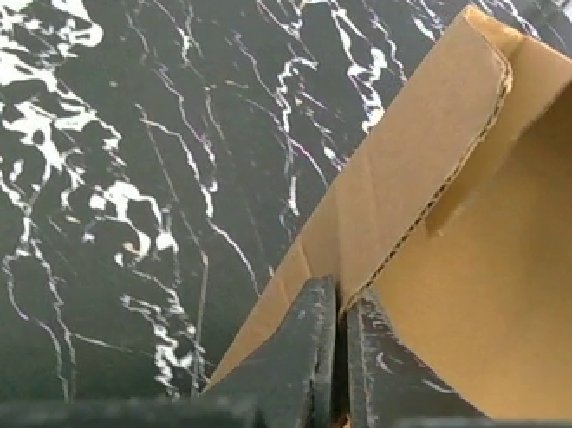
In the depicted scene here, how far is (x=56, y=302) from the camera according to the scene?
0.273 metres

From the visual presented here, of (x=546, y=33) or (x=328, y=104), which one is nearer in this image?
(x=328, y=104)

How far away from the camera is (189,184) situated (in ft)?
1.117

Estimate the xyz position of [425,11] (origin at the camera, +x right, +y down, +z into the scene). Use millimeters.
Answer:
(123, -178, 582)

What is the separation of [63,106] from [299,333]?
0.262m

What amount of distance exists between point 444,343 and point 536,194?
6.4cm

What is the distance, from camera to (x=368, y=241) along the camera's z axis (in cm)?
14.6

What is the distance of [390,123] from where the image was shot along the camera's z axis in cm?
16.0

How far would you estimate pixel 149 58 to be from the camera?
0.384m

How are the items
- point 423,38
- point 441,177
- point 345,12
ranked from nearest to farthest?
point 441,177
point 345,12
point 423,38

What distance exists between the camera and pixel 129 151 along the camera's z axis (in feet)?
1.103

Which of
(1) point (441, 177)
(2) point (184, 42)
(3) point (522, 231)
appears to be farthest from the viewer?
(2) point (184, 42)

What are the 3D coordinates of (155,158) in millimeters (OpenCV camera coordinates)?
(-63, -27, 340)

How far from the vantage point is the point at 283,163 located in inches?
14.94

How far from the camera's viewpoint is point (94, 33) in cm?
37.6

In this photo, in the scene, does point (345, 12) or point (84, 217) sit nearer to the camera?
point (84, 217)

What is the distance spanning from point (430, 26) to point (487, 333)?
0.388 meters

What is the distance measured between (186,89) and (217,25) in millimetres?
71

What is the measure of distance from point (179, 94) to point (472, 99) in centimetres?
26.3

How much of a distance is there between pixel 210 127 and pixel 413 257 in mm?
169

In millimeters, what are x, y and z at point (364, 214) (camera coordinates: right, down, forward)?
(18, 0, 153)

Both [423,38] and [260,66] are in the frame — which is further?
[423,38]

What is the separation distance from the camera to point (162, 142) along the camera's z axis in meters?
0.349
